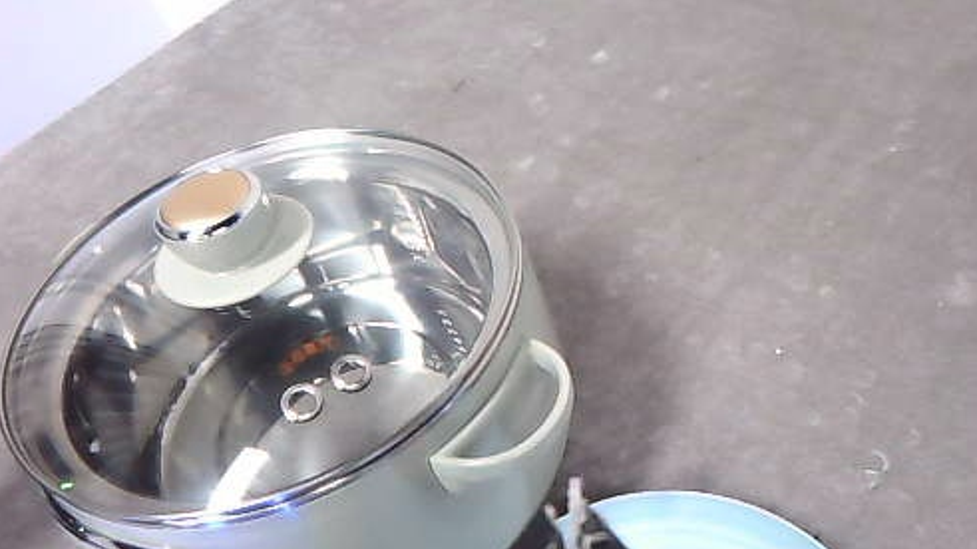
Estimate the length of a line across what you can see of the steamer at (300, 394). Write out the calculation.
True size ≈ 22.1 cm
Opposite edges: (56, 515), (536, 278)
Size in pixels = √((536 − 56)² + (515 − 278)²) = 535 px
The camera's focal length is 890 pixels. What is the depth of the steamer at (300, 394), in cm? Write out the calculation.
Depth = focal length × true size / size in pixels = 890 × 22.1 / 535 = 36.8 cm
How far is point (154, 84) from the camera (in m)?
0.837
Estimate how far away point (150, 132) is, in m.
0.781
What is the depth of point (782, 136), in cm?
63.8
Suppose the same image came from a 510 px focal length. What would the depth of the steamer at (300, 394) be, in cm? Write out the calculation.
Depth = focal length × true size / size in pixels = 510 × 22.1 / 535 = 21.1 cm
